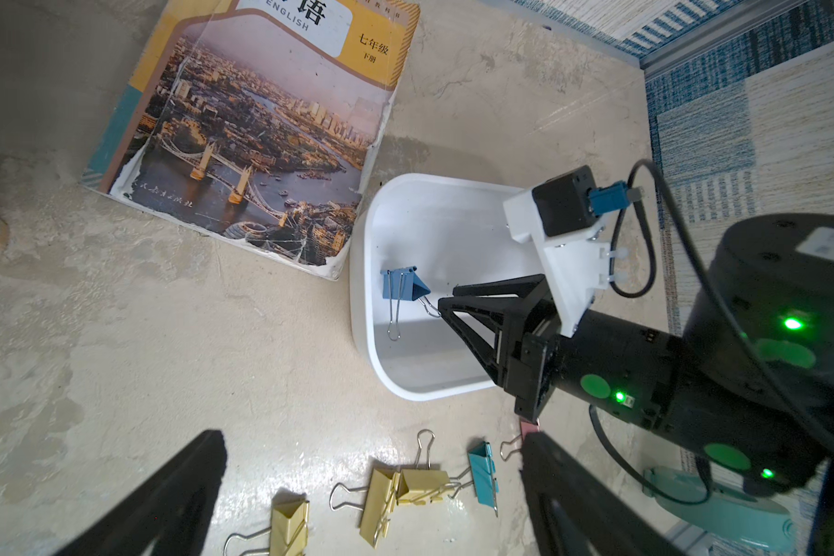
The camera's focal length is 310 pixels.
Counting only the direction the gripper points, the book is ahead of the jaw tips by 0.187 m.
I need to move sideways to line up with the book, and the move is 0.100 m to the left.
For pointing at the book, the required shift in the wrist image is up.
